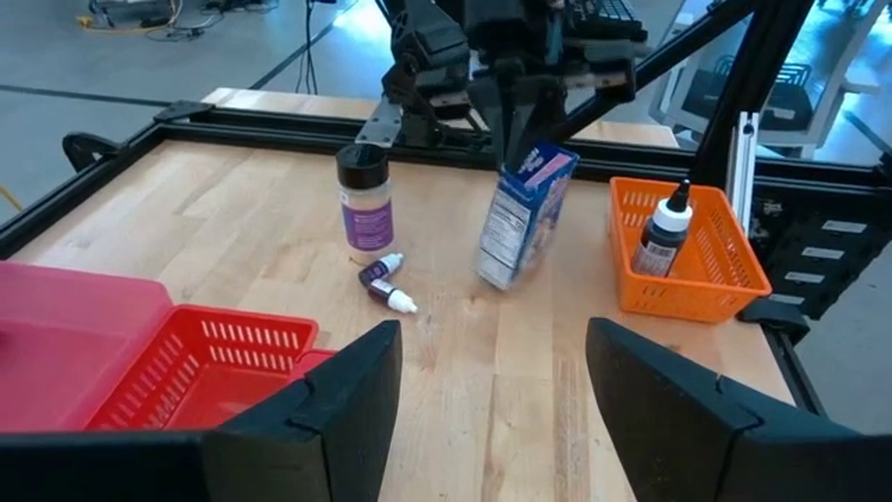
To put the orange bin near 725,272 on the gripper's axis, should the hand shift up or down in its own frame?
down
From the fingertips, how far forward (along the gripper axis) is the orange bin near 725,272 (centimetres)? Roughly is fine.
29 cm
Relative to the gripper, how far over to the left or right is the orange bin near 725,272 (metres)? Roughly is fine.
right: 0.25 m
